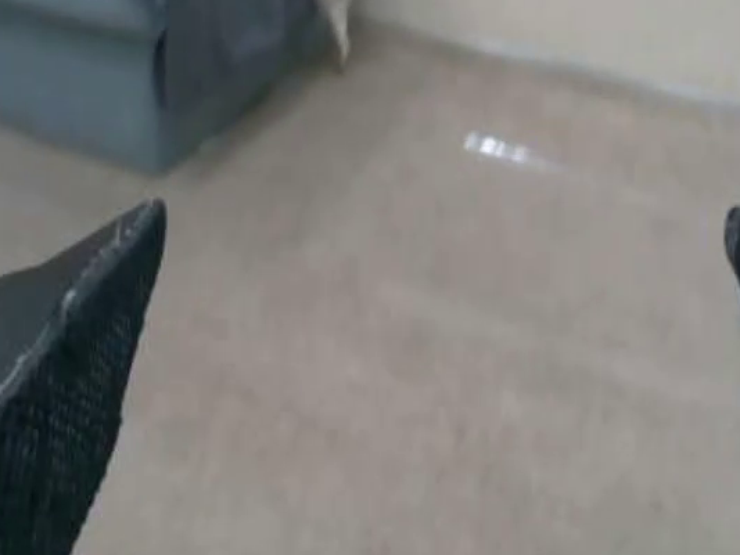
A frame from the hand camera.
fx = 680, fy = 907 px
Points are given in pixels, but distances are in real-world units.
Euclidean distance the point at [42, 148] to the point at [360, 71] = 0.64 m
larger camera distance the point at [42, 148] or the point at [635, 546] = the point at [42, 148]
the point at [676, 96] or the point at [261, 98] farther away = the point at [676, 96]
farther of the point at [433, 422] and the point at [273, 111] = the point at [273, 111]
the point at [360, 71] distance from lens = 1.42 m
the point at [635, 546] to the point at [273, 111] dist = 0.84 m
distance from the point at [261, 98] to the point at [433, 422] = 0.71 m
